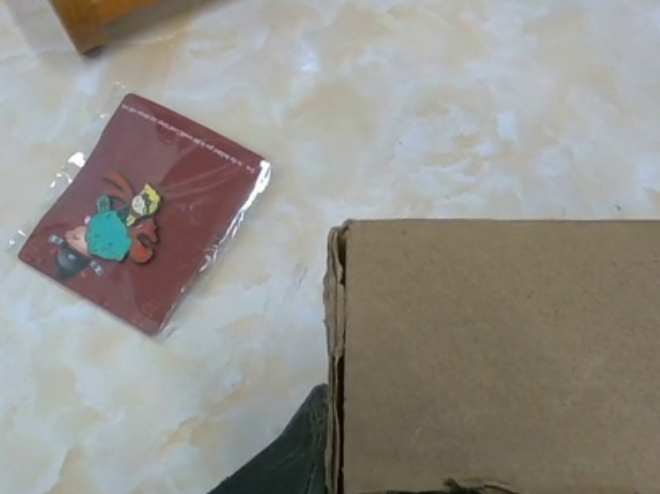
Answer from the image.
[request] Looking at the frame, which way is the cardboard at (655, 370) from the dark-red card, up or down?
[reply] down
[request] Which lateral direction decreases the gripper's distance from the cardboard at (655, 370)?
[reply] right
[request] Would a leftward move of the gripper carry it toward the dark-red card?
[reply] yes
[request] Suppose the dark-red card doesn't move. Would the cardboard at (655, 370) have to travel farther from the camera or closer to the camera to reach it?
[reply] farther
